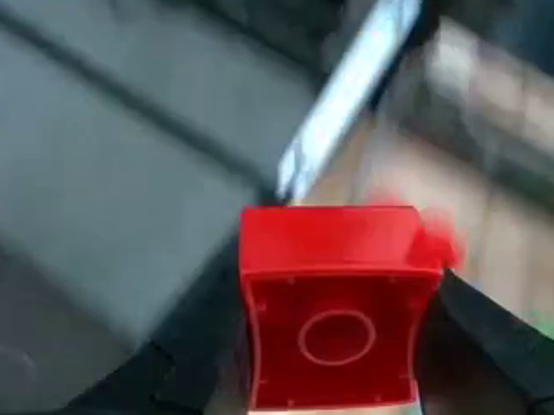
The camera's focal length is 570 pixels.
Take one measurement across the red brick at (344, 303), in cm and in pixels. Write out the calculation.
Physical span: about 3.5 cm
Opposite edges: (344, 206), (344, 407)
Span in pixels = 407 - 206 = 201 px
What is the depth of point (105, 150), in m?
1.41
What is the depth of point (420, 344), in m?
0.09
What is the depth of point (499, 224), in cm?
40.2
